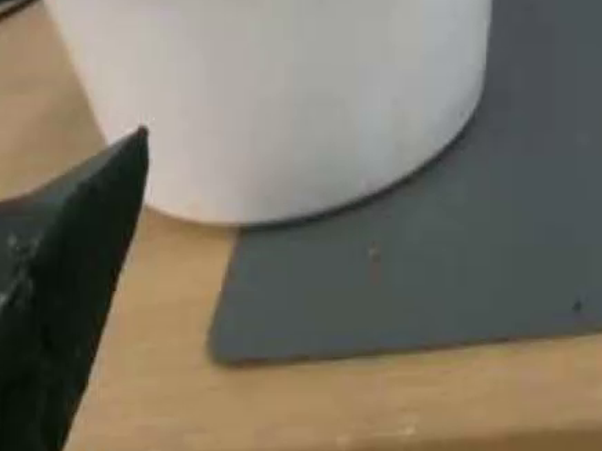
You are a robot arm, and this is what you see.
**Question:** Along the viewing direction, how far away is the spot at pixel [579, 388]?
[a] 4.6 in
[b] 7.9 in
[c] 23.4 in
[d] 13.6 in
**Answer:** b

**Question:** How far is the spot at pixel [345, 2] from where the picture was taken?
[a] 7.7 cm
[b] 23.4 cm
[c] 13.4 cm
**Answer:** b

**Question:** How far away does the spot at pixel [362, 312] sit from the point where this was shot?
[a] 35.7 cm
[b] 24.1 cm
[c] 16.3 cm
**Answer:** b

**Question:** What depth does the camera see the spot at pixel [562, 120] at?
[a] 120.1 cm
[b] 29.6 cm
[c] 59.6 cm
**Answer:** b

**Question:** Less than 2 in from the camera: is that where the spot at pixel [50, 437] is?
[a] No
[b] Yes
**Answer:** a

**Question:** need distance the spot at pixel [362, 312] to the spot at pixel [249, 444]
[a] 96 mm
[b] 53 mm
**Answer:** b

